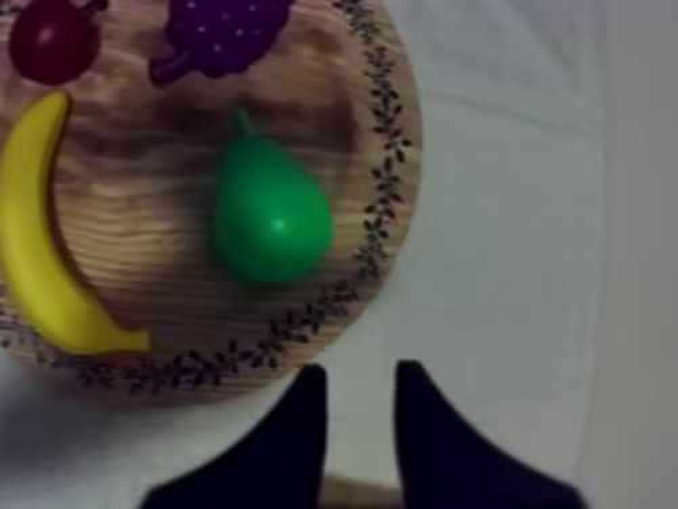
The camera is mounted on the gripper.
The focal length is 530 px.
Find the pear. Give the pixel, then the depth in cm. Write "null" for anything that's not in the picture.

<268, 224>, 24.8 centimeters

What depth does the camera see point <563, 402> at? Reply in plain English.

The distance between the lens and point <563, 402> is 40.1 centimeters.

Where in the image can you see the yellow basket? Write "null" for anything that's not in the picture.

null

Point <287, 276> — depth? Reply in plain English.

By my estimate, point <287, 276> is 26.4 centimeters from the camera.

